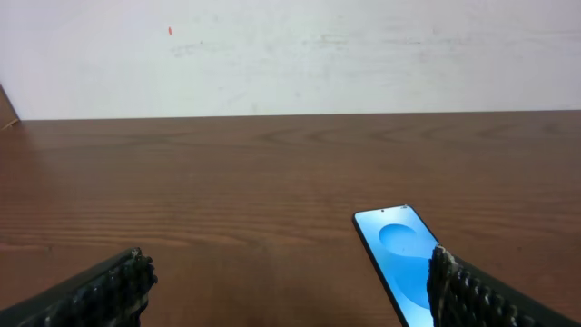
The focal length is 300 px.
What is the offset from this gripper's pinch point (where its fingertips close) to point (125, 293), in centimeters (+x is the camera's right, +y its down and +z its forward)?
(-4.6, 0.3, -1.3)

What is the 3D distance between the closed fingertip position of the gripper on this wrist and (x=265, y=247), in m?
0.227

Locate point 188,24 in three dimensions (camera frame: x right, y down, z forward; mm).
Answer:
(-185, -245, 517)

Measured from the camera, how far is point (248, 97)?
0.590 meters

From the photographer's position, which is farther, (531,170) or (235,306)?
(531,170)

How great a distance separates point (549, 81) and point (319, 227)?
0.610 metres

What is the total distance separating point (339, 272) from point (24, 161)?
0.524 metres

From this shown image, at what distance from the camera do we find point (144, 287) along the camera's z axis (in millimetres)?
93

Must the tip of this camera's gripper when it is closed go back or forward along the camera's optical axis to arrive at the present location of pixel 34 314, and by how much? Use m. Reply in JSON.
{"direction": "back", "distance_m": 0.037}

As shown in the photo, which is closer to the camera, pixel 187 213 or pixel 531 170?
pixel 187 213

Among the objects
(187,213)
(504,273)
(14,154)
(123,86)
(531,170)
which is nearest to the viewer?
(504,273)

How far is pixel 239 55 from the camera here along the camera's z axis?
547 millimetres

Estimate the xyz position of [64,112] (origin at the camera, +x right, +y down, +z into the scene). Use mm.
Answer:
(-466, -105, 595)

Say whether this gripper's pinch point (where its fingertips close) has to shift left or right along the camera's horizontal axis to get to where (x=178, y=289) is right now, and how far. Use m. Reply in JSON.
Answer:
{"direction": "left", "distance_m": 0.106}

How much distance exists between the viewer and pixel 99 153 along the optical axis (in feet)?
1.608

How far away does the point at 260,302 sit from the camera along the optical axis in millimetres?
261

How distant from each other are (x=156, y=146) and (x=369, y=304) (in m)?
0.421

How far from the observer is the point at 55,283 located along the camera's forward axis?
10.92 inches

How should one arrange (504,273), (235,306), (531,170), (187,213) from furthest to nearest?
(531,170) > (187,213) > (504,273) > (235,306)

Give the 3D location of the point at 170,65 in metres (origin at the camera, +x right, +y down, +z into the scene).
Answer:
(-0.232, -0.185, 0.553)

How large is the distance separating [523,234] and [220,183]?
1.220 feet

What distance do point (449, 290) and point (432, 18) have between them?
0.569m

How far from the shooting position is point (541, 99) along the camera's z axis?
618 mm

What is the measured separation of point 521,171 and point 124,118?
28.20 inches

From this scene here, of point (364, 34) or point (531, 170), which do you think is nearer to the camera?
point (531, 170)

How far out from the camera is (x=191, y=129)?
0.560 meters

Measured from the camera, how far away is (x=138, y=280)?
8.9 cm
